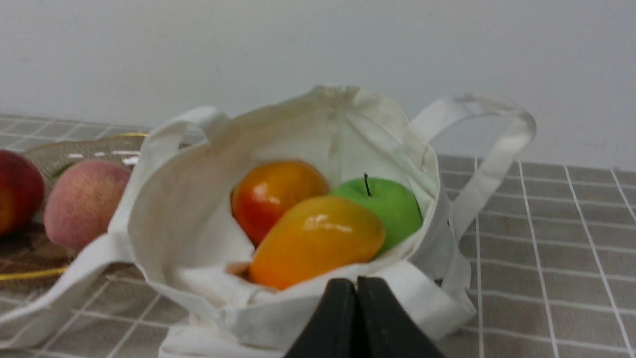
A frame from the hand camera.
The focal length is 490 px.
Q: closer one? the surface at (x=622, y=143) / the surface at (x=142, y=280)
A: Pretty sure it's the surface at (x=142, y=280).
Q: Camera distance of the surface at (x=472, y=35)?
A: Roughly 0.484 m from the viewpoint.
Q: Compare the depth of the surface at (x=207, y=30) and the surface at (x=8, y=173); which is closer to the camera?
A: The surface at (x=8, y=173) is nearer.
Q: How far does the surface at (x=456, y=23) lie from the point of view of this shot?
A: Close to 0.482 m.
